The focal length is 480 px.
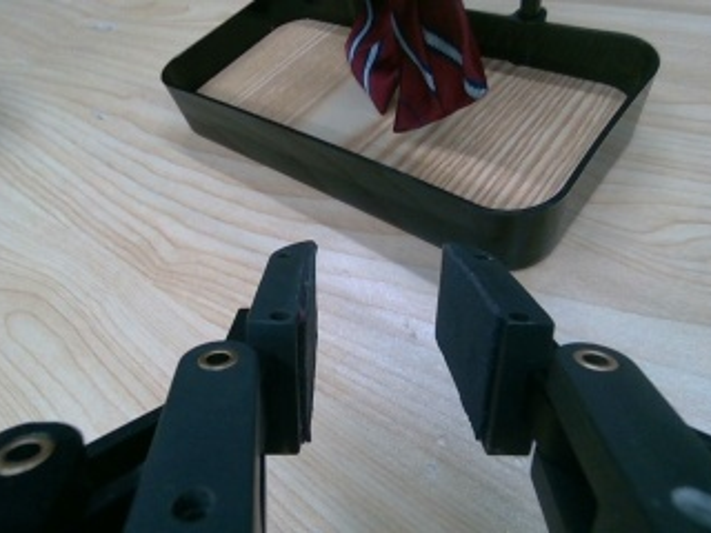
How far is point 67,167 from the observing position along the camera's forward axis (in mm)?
256

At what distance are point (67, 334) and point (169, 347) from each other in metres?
0.048

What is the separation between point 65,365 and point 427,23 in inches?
6.85

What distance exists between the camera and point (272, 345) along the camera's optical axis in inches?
2.90

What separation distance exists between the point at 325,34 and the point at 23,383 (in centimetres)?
21.9

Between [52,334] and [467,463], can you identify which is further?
[52,334]

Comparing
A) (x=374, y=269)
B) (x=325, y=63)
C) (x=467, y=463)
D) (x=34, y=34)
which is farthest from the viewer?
(x=34, y=34)

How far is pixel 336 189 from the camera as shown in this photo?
0.193 meters

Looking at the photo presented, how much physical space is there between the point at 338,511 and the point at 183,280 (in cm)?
10.7

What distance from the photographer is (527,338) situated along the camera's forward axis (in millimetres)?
75

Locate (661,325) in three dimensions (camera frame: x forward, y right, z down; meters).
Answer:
(0.143, 0.089, 0.017)

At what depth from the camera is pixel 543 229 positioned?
146 mm

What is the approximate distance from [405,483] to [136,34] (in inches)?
13.87

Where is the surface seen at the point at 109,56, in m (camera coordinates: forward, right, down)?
(0.327, -0.170, -0.146)

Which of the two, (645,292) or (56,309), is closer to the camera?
(645,292)

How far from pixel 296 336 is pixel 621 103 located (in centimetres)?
17.3

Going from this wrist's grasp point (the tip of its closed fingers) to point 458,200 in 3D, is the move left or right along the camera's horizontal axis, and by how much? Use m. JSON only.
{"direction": "right", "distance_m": 0.026}

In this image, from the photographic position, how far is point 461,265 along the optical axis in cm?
9.5

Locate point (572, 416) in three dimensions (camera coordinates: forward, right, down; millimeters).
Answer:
(64, 28, 20)

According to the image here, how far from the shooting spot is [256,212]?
0.670 feet

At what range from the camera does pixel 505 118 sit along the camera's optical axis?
7.62 inches

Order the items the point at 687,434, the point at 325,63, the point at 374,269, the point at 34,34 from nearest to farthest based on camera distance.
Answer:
the point at 687,434 → the point at 374,269 → the point at 325,63 → the point at 34,34

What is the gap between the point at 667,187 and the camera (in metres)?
0.171

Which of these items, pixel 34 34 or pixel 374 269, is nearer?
pixel 374 269

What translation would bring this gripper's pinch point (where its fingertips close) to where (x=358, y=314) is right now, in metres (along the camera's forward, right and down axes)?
(0.052, -0.004, 0.010)

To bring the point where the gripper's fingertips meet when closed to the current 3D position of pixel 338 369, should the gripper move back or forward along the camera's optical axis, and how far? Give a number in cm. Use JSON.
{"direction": "forward", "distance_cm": 4.2}

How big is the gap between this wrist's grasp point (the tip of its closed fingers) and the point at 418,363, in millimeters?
47
